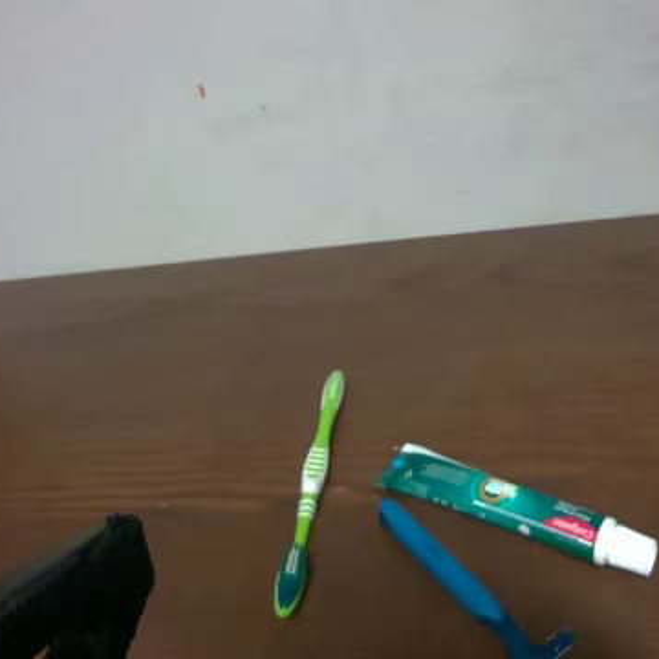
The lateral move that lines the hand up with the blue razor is 0.7 cm right.
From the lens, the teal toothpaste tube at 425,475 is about 31.6 cm away.
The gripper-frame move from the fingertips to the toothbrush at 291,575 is 5.7 cm left, 15.1 cm down and 12.6 cm forward.
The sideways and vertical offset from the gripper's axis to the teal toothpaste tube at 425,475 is 0.5 cm right and 13.6 cm down.
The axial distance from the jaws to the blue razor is 12.9 cm.
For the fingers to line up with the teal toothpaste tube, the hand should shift 0.5 cm right.
